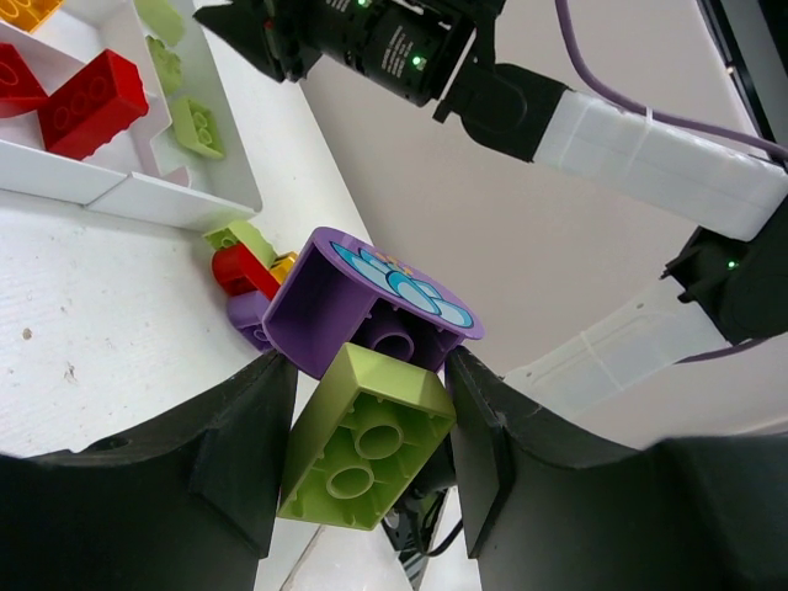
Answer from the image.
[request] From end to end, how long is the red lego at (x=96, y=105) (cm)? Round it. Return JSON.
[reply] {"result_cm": 7}
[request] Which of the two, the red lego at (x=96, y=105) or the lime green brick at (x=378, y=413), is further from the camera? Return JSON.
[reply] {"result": "red lego"}
